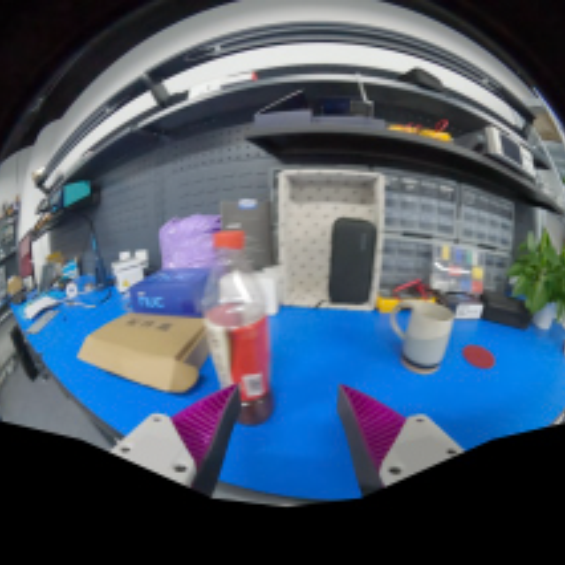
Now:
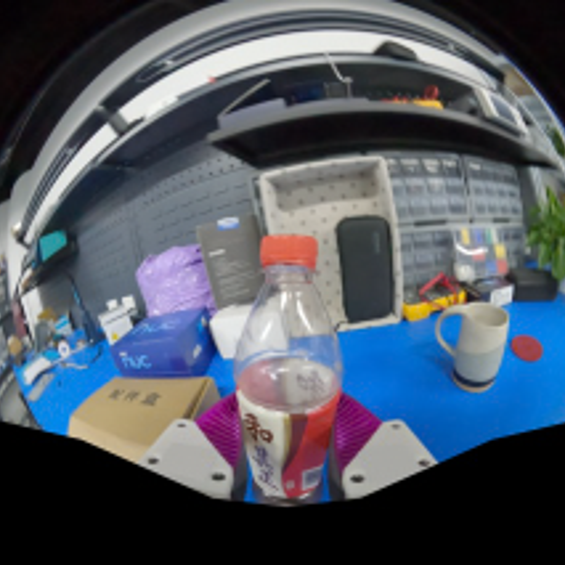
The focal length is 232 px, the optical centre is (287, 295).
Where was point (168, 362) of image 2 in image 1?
[180, 304]
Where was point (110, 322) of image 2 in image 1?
[122, 270]
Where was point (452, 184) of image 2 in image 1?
[444, 207]
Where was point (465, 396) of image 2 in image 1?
[407, 373]
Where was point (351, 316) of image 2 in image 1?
[333, 298]
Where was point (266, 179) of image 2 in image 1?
[284, 175]
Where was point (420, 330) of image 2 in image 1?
[387, 320]
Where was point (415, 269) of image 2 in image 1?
[395, 271]
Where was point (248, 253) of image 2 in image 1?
[259, 231]
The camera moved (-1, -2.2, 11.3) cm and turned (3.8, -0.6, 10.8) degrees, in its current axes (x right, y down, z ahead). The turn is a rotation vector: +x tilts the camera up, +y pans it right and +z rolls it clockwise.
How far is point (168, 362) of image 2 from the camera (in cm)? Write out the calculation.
In image 1: (180, 304)
Lens distortion: too large to triangulate
Depth by eye ≈ 36.7 cm
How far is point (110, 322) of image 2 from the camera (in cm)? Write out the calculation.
In image 1: (122, 270)
Lens distortion: too large to triangulate
Depth by eye ≈ 67.3 cm
